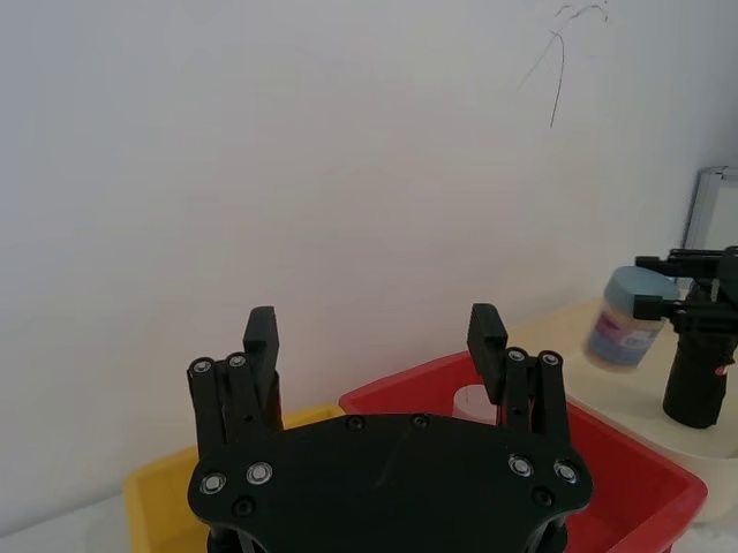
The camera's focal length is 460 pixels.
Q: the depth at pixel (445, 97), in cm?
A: 49.2 cm
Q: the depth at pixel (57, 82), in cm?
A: 31.6 cm
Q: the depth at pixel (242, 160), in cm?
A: 39.9 cm
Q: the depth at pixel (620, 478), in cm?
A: 36.9 cm
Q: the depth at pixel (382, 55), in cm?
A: 43.9 cm
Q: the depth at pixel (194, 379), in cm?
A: 13.8 cm
